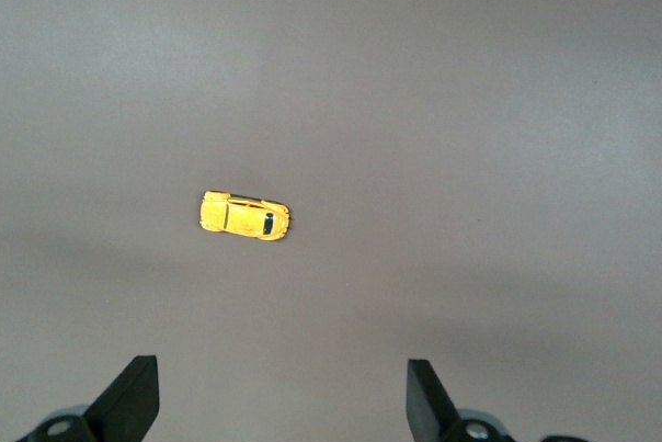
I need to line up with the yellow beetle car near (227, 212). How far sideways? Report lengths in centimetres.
8.6 centimetres left.
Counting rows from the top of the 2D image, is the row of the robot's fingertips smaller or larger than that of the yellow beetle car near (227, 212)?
Larger.
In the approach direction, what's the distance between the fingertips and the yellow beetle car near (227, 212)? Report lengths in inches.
13.1 inches.
